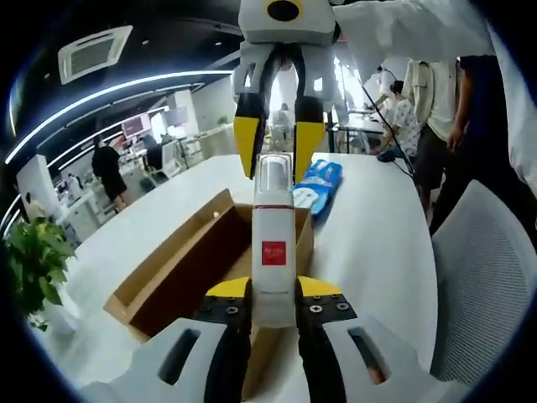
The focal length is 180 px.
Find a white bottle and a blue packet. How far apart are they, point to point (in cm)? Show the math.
White bottle: pixel (273, 220), depth ≈ 11.9 cm
Blue packet: pixel (315, 191), depth ≈ 43.8 cm
Difference across the image ≈ 11.1 cm
Depth difference = 43.8 − 11.9 = 31.9 cm
Total distance = √(difference across the image² + depth difference²) = √(11.1² + 31.9²) = 33.8 cm
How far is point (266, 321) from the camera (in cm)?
9.6
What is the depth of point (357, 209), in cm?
39.8
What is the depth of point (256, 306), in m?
0.10
